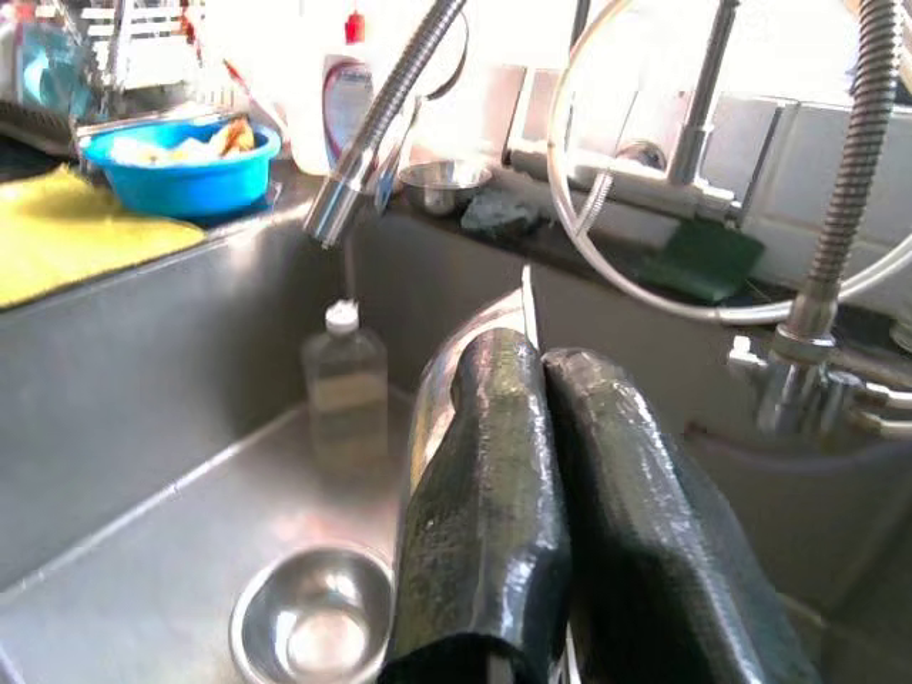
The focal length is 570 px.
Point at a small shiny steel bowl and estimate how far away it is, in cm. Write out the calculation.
Location: (442, 188)
Edges: (405, 192), (486, 183)
Size in the image = sqrt((486 - 405)^2 + (192 - 183)^2) = 81 px
Real size ≈ 7.9 cm
Distance from the camera = focal length * real size / size in the image = 570 * 7.9 / 81 = 55.6 cm
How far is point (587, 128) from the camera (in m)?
0.44
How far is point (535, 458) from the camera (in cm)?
6.1
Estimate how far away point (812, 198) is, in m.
0.38
